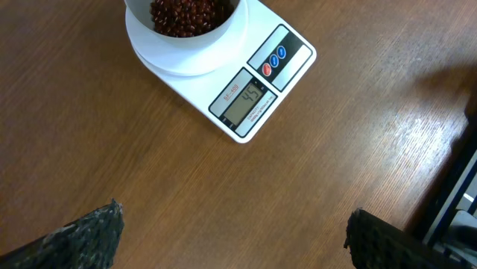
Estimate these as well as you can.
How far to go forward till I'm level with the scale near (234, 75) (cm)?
22.1 cm

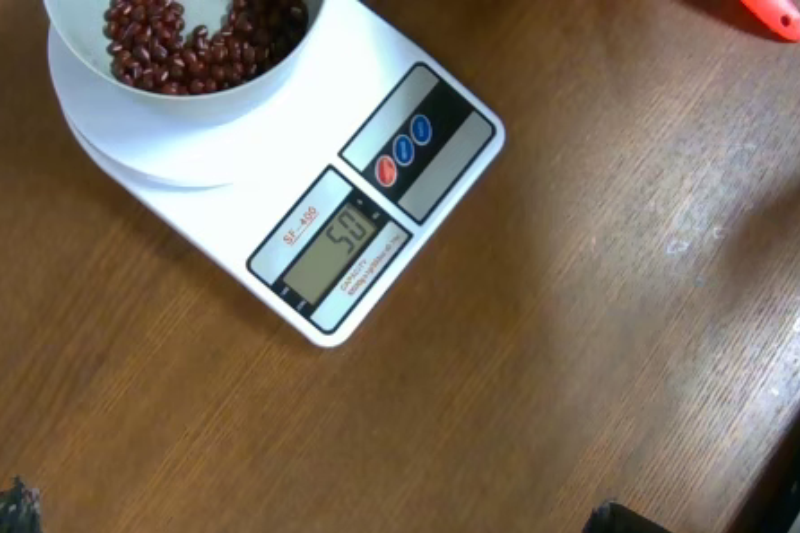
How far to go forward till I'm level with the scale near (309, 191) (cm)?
22.1 cm

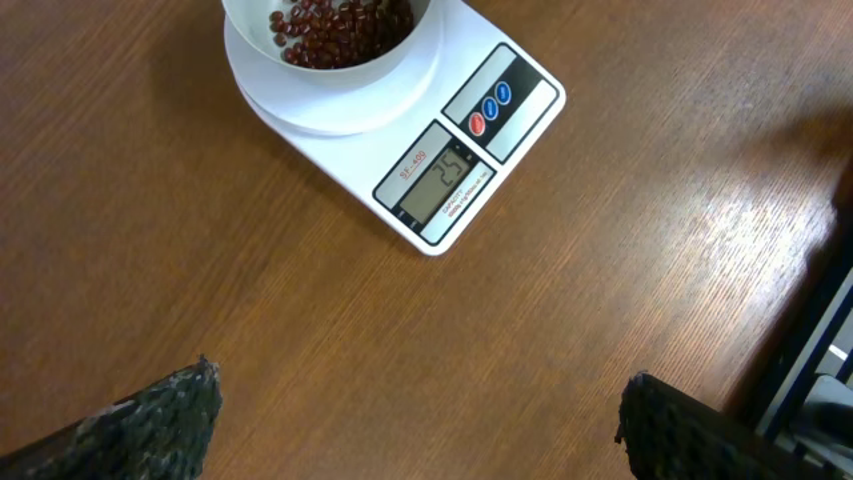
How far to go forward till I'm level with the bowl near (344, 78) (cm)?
18.8 cm

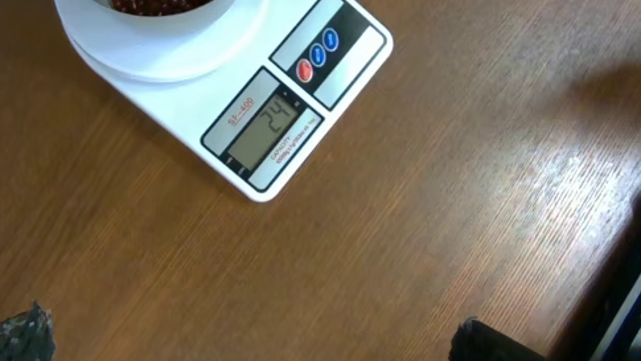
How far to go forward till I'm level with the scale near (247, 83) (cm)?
22.0 cm

